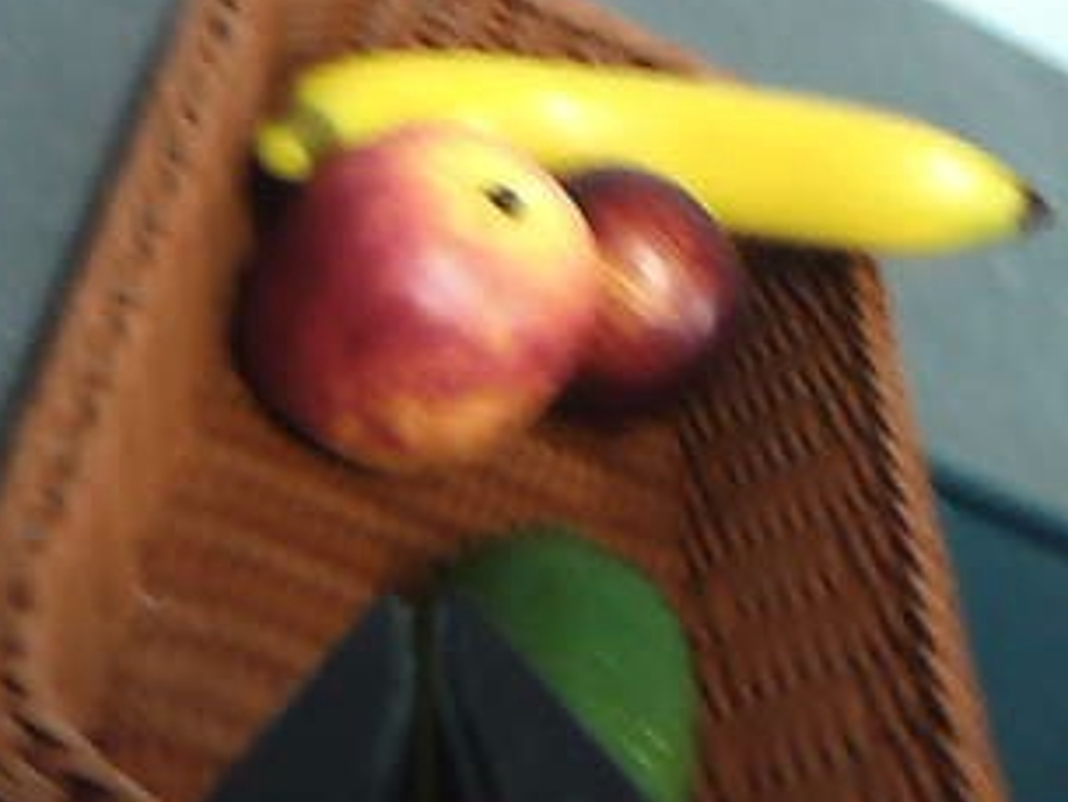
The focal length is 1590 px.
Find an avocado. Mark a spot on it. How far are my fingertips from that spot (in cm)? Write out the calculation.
Where the fingertips would meet: pixel (438, 643), depth ~ 12.3 cm
Avocado: pixel (597, 663), depth ~ 27.2 cm
Forward = object depth - fingertip depth = 27.2 - 12.3 = 14.9 cm
Right of the fingertips ~ 2.8 cm
Down from the fingertips ~ 3.9 cm
Straight-line distance = sqrt(forward**2 + right**2 + down**2) = sqrt(14.9**2 + 2.8**2 + 3.9**2) = 15.7 cm
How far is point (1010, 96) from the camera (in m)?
0.740
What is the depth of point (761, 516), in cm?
38.2
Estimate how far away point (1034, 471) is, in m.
0.514
